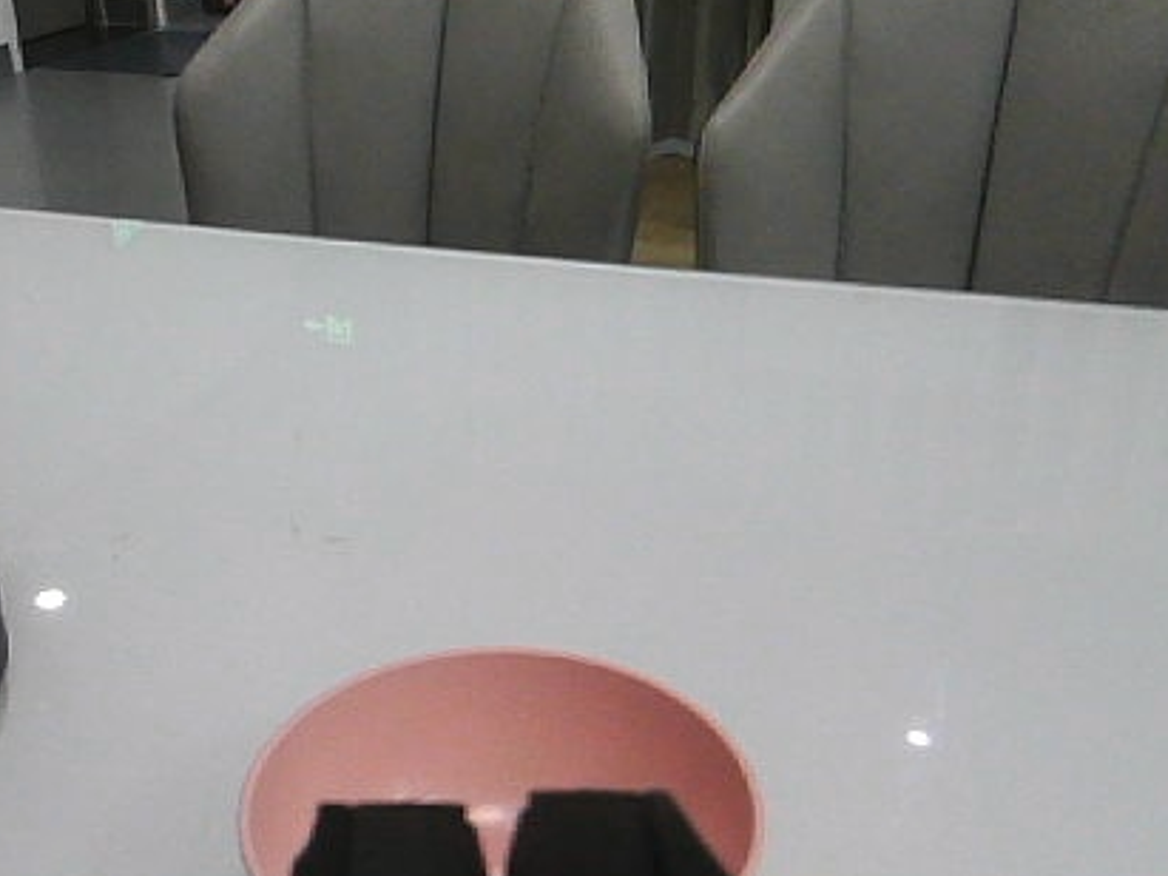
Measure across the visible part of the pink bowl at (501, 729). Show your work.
Actual span: about 13.9 cm
Edges: (246, 784), (745, 759)
Apparent span = sqrt((745 - 246)^2 + (784 - 759)^2) = 500 px
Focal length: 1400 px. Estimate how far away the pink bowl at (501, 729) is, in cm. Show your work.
Distance from the camera = focal length * actual span / apparent span = 1400 * 13.9 / 500 = 38.9 cm
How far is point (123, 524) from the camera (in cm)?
61.6
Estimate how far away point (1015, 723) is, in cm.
48.6
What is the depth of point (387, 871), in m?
0.108
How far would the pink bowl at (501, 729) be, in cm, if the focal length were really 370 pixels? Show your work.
Distance from the camera = focal length * actual span / apparent span = 370 * 13.9 / 500 = 10.3 cm
